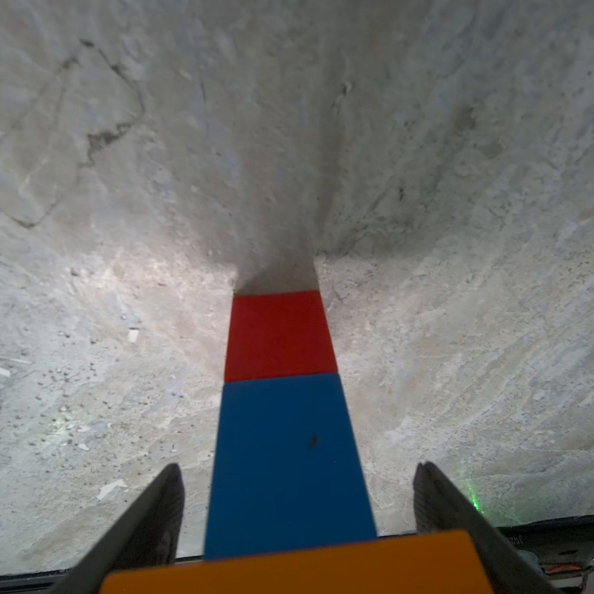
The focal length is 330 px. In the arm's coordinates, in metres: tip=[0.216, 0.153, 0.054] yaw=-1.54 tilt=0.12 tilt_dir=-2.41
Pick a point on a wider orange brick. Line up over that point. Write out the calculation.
Wider orange brick: at (298, 565)
Spot straight below the gripper: (286, 354)
Offset right in the image ≈ -0.002 m
Offset up in the image ≈ 0.028 m (as if seen from straight overhead; perspective puts the point's pixel below the landing spot)
Image right, in the arm's axes = (cos(yaw), sin(yaw)) = (cos(-1.54), sin(-1.54)) = (0.031, -1.000)
Image up, in the arm's axes = (-sin(yaw), cos(yaw)) = (1.000, 0.031)
Move = offset right × image right + offset up × image up = -0.002 × (0.031, -1.000) + 0.028 × (1.000, 0.031) = (0.028, 0.003) m
Target = tip + move = (0.216, 0.153) + (0.028, 0.003) = (0.244, 0.156) m
Distance to move = √(0.028² + 0.003²) = 0.028 m
Lined up before the move (within 0.02 m)? 0.028 ≥ 0.02, so no
